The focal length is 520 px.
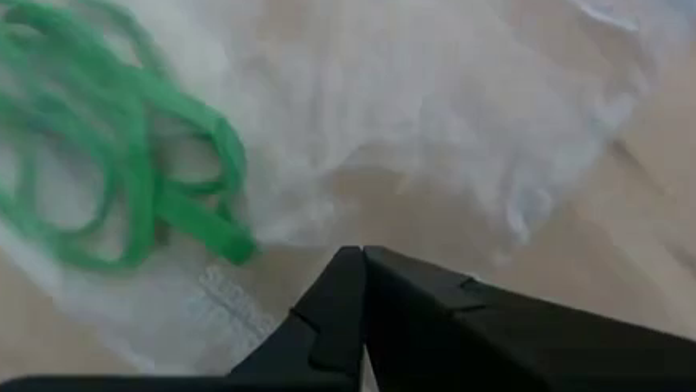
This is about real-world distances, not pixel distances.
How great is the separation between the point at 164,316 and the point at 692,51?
0.464 ft

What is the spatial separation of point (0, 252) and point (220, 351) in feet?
0.17

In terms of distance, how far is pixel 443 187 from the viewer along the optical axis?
0.385 ft

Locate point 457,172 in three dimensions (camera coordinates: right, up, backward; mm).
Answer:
(24, 5, -118)

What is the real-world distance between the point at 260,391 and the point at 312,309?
0.04 m

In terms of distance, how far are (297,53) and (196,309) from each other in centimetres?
6.1

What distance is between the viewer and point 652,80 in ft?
0.43

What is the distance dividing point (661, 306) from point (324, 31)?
0.326 feet

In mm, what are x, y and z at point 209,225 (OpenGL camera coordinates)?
(-30, -6, -109)

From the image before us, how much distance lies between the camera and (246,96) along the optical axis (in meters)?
0.11

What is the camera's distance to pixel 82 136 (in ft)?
0.36

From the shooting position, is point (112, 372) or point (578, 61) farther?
point (578, 61)

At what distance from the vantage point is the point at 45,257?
0.11m

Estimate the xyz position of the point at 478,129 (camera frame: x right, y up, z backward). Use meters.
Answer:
(0.030, 0.015, -0.120)

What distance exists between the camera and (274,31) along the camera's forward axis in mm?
117

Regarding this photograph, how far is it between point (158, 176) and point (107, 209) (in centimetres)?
1.3

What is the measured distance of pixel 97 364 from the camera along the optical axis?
0.11 m

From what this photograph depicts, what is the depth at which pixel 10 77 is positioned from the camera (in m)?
0.11

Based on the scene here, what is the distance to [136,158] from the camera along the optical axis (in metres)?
0.11
